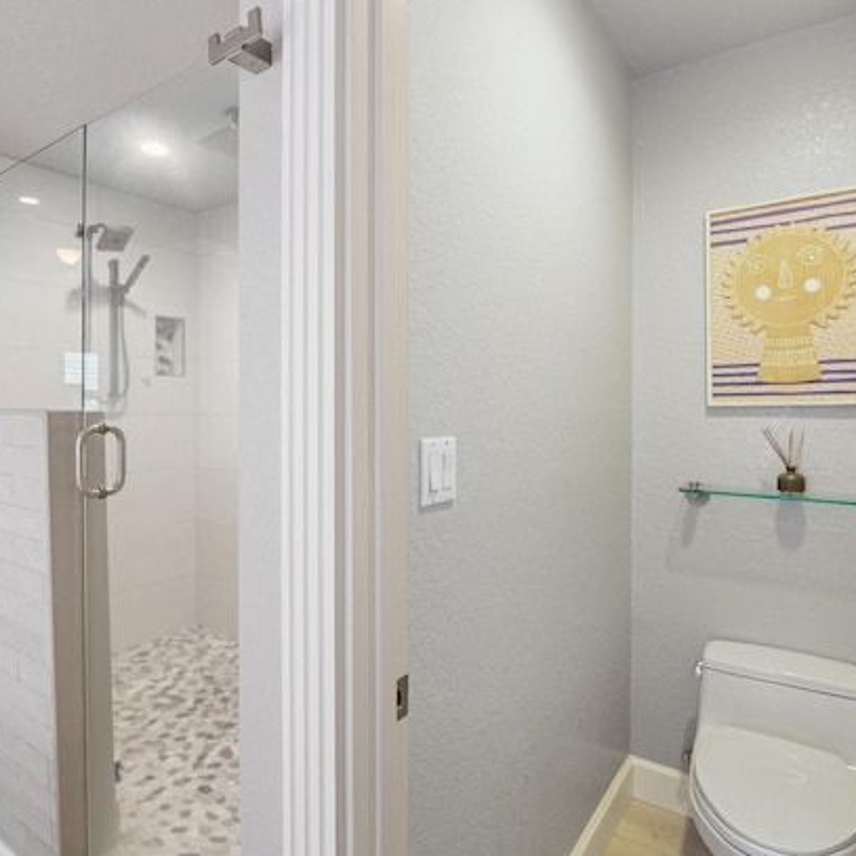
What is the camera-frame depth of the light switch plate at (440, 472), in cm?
102.1
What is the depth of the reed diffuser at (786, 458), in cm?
181.8
